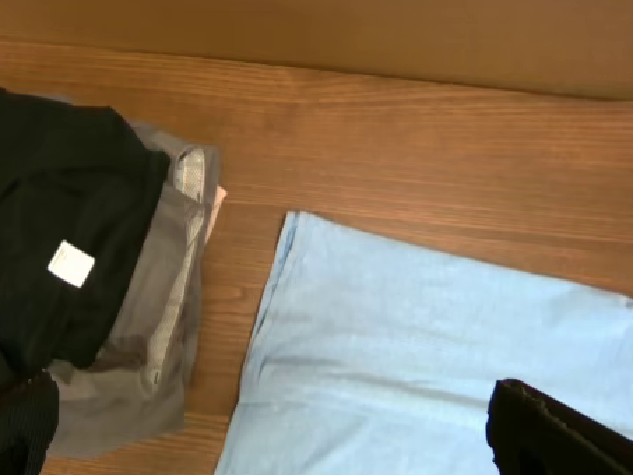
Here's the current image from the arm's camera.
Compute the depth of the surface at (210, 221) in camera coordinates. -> 0.463 metres
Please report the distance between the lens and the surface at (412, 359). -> 0.452 metres
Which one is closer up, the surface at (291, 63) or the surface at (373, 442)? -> the surface at (373, 442)
